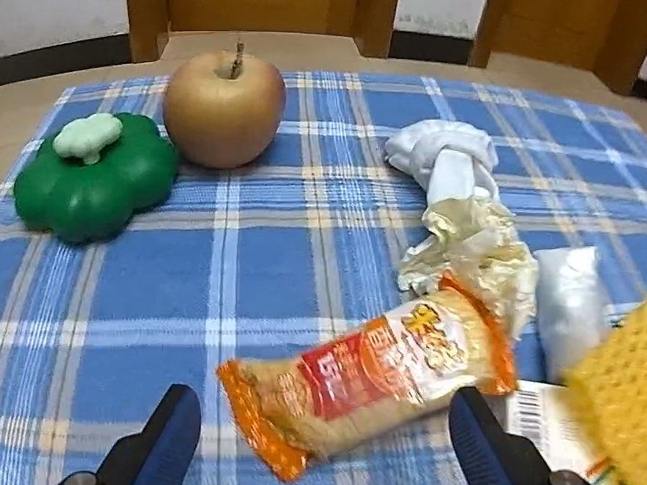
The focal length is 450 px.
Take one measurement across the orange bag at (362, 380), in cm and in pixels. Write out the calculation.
Physical size ≈ 10.2 cm
Edges: (239, 429), (500, 326)
Apparent size = sqrt((500 - 239)^2 + (429 - 326)^2) = 281 px
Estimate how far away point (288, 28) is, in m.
1.70
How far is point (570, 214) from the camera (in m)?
0.26
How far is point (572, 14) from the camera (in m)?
1.69
